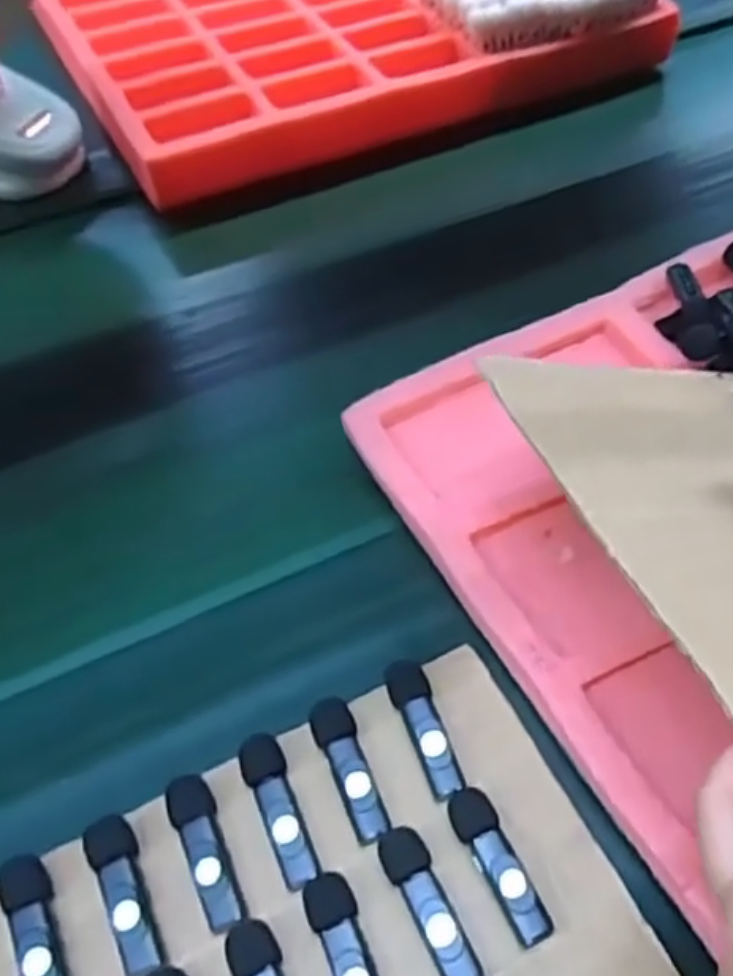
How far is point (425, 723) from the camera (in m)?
0.408
